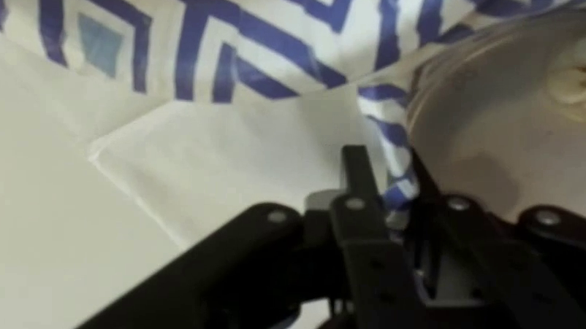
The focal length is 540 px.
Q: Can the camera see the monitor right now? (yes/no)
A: no
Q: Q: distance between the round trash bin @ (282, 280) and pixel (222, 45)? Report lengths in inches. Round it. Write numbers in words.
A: not in the image
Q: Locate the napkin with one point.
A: (245, 152)
